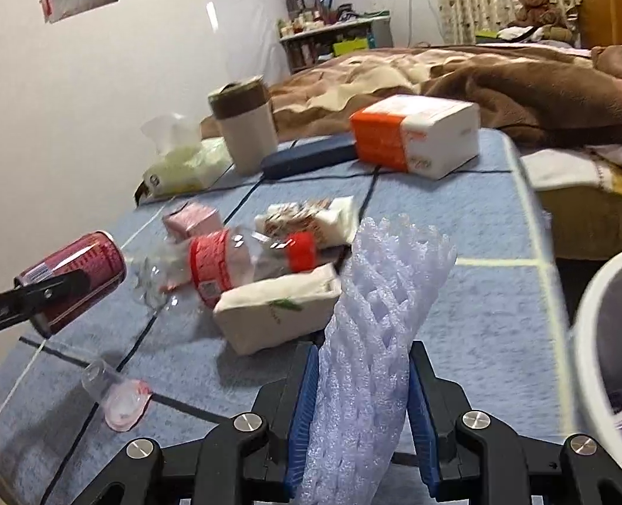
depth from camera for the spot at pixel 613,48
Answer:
approx. 26.0 inches
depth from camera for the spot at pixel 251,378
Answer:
approx. 8.9 inches
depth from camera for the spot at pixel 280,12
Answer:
approx. 89.2 inches
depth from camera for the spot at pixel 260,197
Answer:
approx. 17.4 inches
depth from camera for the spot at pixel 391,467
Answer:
approx. 6.0 inches
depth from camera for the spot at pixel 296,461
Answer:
approx. 2.9 inches
